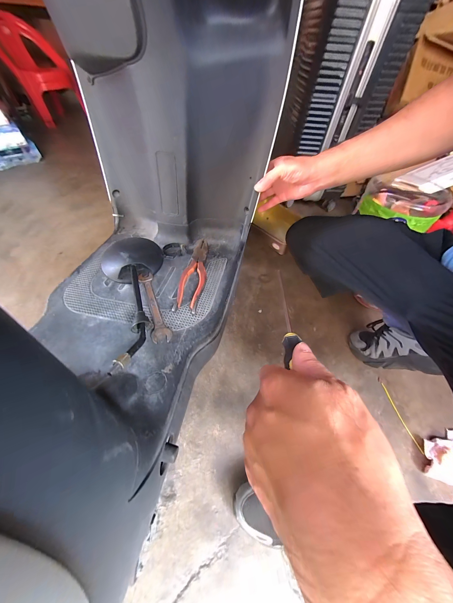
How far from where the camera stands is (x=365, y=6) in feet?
2.06

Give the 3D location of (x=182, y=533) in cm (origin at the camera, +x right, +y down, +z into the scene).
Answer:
(-8.4, 44.1, 38.9)

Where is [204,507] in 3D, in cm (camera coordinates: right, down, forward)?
(-4.4, 42.0, 41.7)

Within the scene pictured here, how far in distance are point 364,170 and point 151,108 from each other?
36.7 cm

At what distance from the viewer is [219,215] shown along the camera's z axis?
0.46 meters

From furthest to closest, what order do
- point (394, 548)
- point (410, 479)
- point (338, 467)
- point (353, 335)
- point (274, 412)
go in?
point (353, 335) > point (410, 479) > point (274, 412) > point (338, 467) > point (394, 548)

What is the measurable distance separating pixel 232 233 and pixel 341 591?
0.48 metres

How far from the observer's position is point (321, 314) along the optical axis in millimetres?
708

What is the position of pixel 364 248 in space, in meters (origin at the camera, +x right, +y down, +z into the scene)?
(0.288, -0.110, 0.426)

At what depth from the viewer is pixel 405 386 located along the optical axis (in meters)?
0.57

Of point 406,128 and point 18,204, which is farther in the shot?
point 18,204

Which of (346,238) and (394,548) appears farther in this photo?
(346,238)

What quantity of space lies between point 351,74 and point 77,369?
1197 millimetres

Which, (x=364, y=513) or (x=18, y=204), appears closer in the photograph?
(x=364, y=513)

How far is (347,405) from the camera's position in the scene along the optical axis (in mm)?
115

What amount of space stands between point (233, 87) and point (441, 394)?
862mm

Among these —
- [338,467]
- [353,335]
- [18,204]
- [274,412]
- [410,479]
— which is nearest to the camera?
[338,467]

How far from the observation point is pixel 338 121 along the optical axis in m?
0.82

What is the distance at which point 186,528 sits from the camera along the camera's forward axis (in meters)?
0.39

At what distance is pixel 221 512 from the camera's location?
0.41 metres

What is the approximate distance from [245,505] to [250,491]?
0.072ft

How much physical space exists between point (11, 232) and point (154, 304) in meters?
1.08

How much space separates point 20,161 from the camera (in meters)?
1.39
